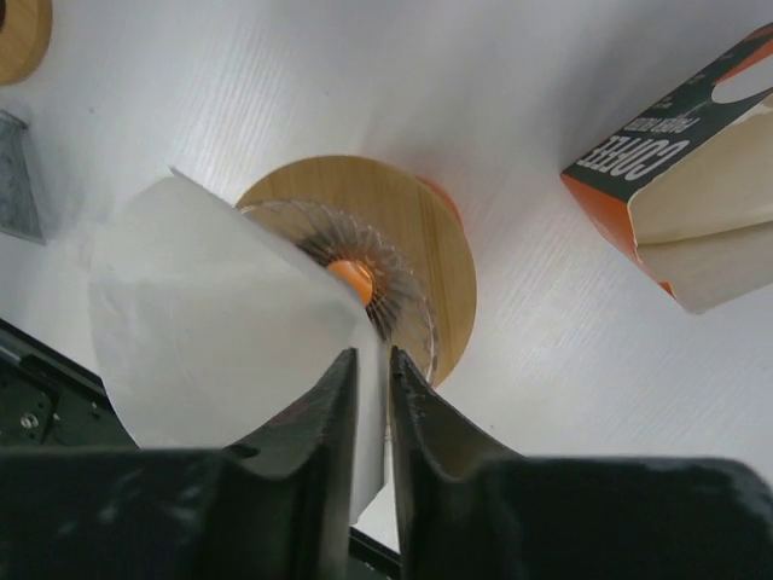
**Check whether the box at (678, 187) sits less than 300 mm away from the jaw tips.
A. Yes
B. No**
A

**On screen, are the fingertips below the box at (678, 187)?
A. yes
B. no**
A

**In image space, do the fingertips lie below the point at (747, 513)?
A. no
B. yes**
A

